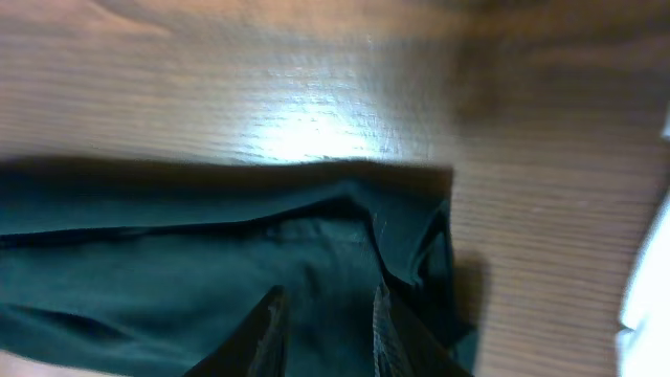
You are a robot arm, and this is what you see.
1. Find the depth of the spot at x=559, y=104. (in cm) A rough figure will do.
12 cm
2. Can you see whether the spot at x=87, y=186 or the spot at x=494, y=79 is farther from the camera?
the spot at x=87, y=186
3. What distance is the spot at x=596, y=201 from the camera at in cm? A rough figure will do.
13 cm
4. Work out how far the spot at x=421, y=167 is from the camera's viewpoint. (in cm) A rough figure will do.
14 cm
